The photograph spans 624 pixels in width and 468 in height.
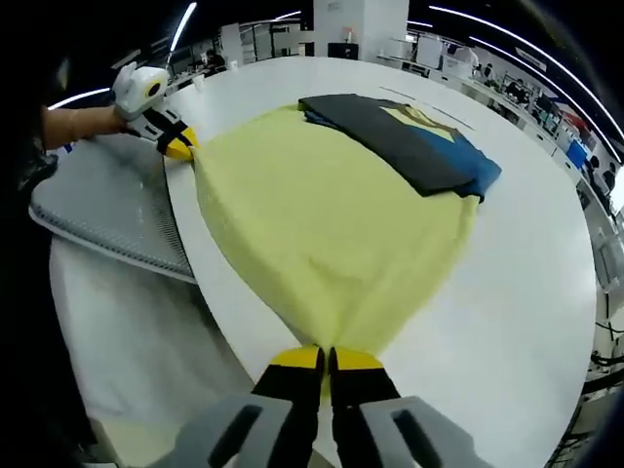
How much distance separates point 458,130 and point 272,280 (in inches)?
17.68

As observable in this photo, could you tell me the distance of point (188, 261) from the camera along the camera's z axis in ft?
0.527

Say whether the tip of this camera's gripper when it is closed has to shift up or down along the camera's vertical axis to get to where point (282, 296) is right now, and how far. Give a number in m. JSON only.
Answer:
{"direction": "up", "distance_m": 0.023}

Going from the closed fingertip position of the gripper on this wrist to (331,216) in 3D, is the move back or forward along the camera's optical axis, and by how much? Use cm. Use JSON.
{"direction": "forward", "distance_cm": 4.6}

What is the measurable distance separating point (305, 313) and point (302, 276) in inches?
1.04

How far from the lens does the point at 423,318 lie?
127 millimetres

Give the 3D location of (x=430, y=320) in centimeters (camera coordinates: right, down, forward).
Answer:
(7.7, 5.1, 12.6)

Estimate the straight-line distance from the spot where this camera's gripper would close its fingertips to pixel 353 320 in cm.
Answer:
1.4

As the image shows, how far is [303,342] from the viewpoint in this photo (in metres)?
0.119

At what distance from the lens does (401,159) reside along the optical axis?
220mm

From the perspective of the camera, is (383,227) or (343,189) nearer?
(383,227)

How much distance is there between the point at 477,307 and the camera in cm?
12.8

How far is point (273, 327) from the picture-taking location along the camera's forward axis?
129 millimetres

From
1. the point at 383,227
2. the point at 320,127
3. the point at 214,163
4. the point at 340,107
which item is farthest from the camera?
the point at 340,107

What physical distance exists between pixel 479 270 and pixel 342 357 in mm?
145

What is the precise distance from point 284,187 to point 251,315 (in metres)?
0.125

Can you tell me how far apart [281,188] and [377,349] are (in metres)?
0.165

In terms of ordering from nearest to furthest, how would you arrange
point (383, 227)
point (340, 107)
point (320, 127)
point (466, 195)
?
point (383, 227)
point (466, 195)
point (320, 127)
point (340, 107)

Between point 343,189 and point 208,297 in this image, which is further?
point 343,189

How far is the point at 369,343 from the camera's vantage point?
115 mm

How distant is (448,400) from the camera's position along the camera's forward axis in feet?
0.306

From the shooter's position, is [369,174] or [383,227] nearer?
[383,227]

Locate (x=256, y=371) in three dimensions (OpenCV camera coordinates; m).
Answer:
(-0.043, 0.081, 0.114)

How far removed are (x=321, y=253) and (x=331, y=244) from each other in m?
0.012

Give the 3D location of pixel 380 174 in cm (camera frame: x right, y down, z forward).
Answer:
(6.3, -8.1, 20.6)

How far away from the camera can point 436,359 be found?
111 mm

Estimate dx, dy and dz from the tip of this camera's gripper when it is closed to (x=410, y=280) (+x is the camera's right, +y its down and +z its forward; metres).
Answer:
(0.055, -0.032, 0.014)
